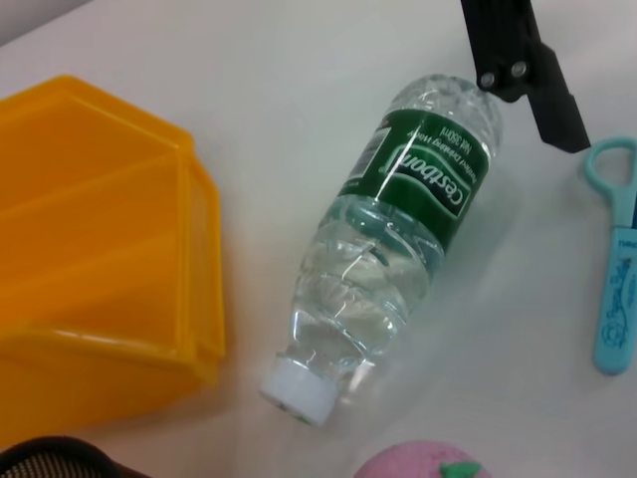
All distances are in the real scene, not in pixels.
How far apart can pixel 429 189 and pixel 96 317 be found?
21.5 centimetres

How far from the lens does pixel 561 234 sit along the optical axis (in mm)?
300

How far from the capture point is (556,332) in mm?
275

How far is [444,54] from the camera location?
393mm

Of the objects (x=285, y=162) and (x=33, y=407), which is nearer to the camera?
(x=33, y=407)

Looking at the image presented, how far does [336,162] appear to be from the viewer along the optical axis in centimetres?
37.3

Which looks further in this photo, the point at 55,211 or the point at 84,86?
the point at 55,211

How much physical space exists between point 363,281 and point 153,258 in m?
0.163

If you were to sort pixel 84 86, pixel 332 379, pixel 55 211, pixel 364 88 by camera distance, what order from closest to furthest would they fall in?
pixel 332 379
pixel 84 86
pixel 55 211
pixel 364 88

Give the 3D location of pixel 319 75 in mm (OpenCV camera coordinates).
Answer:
(6, -115, 422)

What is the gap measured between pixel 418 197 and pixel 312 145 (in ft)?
0.434

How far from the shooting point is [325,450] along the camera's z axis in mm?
280

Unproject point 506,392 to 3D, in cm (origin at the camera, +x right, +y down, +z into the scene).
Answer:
(8.5, 6.7, 26.8)

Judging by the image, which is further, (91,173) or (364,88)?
(364,88)

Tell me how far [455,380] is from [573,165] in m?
0.131

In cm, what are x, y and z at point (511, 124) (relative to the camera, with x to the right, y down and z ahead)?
(11.3, -6.6, 34.6)

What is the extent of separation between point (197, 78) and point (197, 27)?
64 millimetres

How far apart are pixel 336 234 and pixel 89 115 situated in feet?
0.458

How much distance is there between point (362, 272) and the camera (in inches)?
10.30

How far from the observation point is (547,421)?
0.842ft

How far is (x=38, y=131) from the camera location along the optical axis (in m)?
0.308

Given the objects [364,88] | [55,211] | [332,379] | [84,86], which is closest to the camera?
[332,379]

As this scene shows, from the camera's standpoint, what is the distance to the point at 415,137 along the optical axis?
28.3cm
